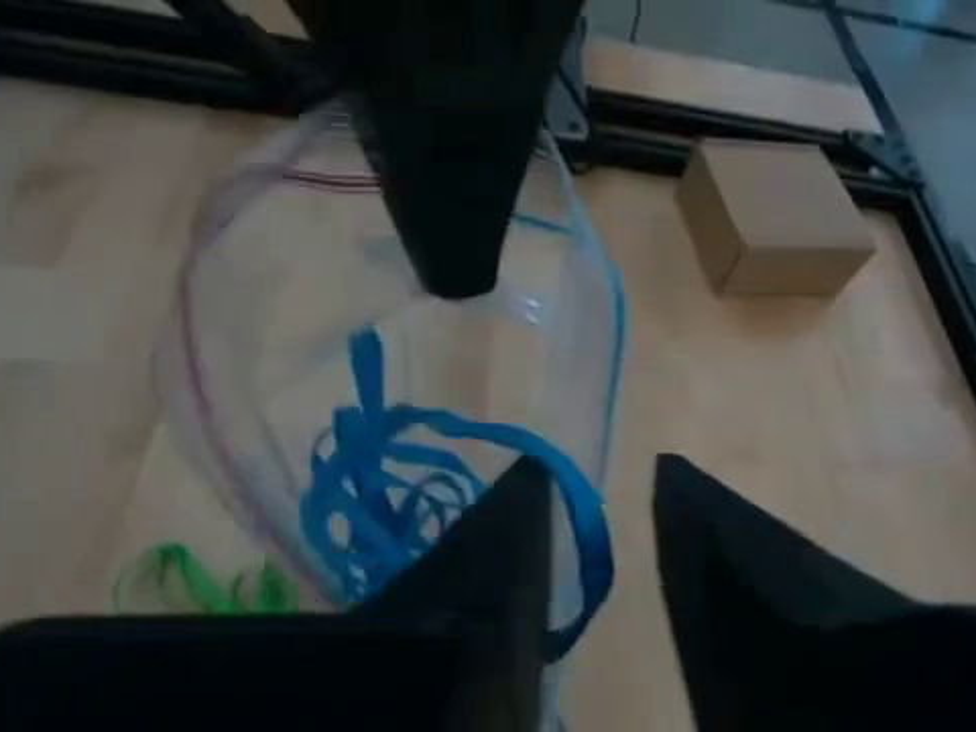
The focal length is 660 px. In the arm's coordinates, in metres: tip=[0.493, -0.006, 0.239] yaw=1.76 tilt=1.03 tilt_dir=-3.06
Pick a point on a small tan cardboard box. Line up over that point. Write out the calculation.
Small tan cardboard box: at (767, 210)
Going straight down, the gripper lands at: (459, 729)
Error right in the image ≈ 0.183 m
Error up in the image ≈ 0.315 m
Image right, in the arm's axes = (cos(yaw), sin(yaw)) = (cos(1.76), sin(1.76)) = (-0.188, 0.982)
Image up, in the arm's axes = (-sin(yaw), cos(yaw)) = (-0.982, -0.188)
Move = error right * image right + error up * image up = 0.183 * (-0.188, 0.982) + 0.315 * (-0.982, -0.188) = (-0.344, 0.120) m
New position = tip + move = (0.493, -0.006) + (-0.344, 0.120) = (0.149, 0.114) m
Distance to move = sqrt((-0.344)^2 + 0.120^2) = 0.364 m
Lined up already (within 0.02 m)? 0.364 >= 0.02, so no
